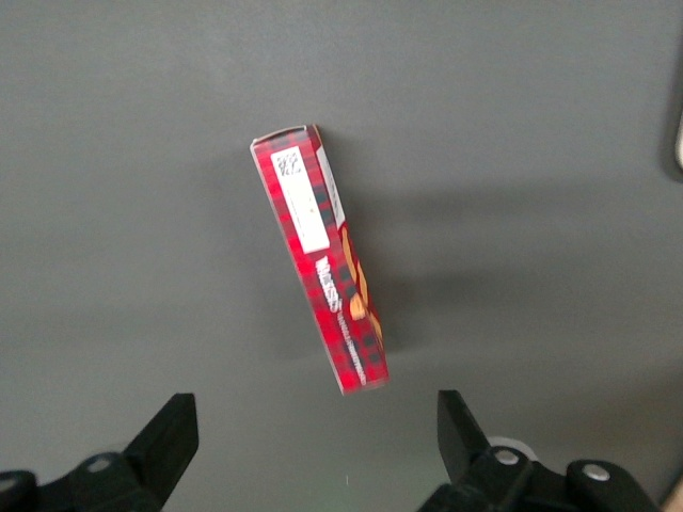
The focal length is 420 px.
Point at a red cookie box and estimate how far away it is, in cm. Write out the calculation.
Position in the image: (319, 257)
Opposite edges: (281, 130), (367, 388)
Size in pixels = √((367 − 281)² + (388 − 130)²) = 272 px
Actual size ≈ 21.7 cm
Depth = focal length × actual size / size in pixels = 420 × 21.7 / 272 = 33.5 cm
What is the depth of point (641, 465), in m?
0.482
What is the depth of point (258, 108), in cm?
36.6
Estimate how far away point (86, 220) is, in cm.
40.5
